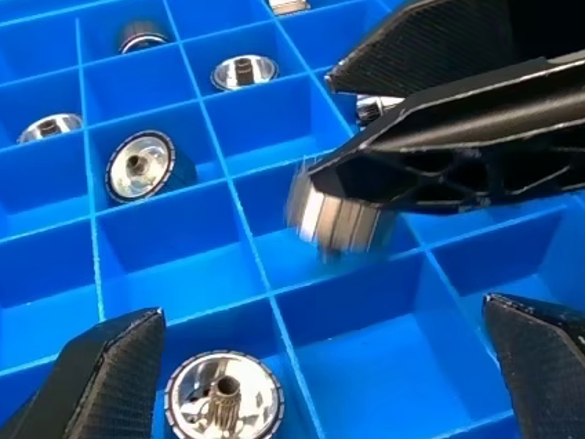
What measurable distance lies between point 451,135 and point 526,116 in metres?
0.012

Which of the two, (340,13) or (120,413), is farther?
(340,13)

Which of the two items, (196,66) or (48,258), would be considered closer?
(48,258)

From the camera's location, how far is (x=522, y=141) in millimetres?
93

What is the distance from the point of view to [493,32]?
0.147 m

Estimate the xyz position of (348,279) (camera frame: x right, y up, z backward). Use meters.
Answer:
(0.017, -0.019, -0.170)

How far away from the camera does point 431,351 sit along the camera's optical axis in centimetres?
18.3

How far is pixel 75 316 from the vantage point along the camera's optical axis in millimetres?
201

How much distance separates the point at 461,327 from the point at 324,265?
0.148 feet

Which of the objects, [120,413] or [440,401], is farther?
[440,401]

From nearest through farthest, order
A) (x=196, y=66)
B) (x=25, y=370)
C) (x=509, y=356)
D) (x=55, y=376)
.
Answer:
(x=55, y=376) → (x=509, y=356) → (x=25, y=370) → (x=196, y=66)

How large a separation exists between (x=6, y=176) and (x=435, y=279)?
181 millimetres

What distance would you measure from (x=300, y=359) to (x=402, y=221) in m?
0.058

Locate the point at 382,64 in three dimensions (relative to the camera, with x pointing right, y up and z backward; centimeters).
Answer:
(2.6, 4.5, -16.2)

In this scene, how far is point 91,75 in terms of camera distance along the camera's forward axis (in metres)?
0.267

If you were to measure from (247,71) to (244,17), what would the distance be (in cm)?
7.6

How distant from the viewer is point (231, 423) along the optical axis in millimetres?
150

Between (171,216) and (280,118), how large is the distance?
81 mm

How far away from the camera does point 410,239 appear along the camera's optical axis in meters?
0.176

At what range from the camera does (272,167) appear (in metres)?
0.203

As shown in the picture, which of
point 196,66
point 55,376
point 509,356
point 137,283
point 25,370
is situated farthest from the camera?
point 196,66

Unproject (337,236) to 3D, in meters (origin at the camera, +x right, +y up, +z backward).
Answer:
(0.012, -0.005, -0.153)

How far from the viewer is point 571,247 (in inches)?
7.08
